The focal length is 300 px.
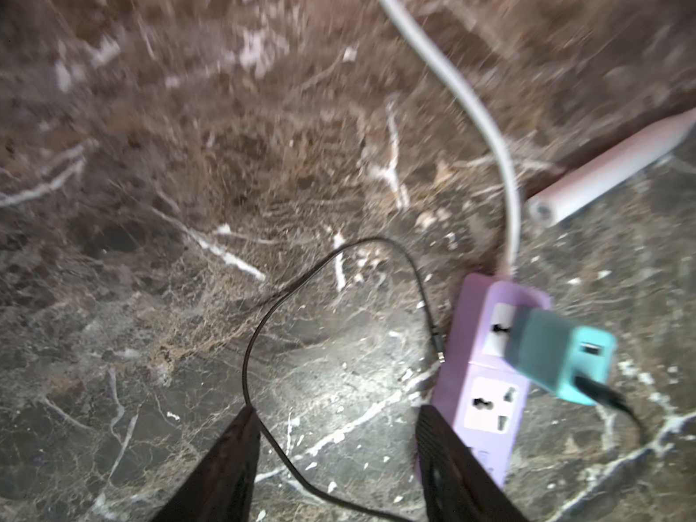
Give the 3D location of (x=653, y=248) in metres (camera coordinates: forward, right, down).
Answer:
(0.262, 0.259, -0.010)

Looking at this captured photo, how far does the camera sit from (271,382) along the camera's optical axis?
21.3 centimetres

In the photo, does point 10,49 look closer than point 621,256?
Yes

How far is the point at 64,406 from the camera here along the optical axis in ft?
0.624

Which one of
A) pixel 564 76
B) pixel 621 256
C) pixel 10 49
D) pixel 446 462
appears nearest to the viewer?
pixel 446 462

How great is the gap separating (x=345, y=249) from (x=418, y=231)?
0.056 m

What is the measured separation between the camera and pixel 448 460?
7.4 cm

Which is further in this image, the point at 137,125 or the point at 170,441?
the point at 170,441

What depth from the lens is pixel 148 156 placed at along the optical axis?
185mm

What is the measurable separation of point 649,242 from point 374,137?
0.251 metres

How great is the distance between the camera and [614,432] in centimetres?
27.1

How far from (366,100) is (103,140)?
17.3cm

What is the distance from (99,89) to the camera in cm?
17.6

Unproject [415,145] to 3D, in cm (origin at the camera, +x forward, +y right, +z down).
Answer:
(21.6, 4.8, -7.9)

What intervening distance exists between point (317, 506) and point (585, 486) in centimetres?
23.3

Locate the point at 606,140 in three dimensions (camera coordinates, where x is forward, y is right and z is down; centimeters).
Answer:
(24.4, 20.7, -9.1)

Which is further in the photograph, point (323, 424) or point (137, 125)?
point (323, 424)

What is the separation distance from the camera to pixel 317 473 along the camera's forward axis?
0.226 metres

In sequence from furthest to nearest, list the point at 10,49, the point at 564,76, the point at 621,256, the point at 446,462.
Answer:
the point at 621,256 → the point at 564,76 → the point at 10,49 → the point at 446,462

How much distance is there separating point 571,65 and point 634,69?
5.7 centimetres

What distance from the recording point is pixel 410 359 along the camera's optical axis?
0.755 ft

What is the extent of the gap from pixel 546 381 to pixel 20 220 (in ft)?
1.069

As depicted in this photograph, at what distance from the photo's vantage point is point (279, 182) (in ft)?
0.660
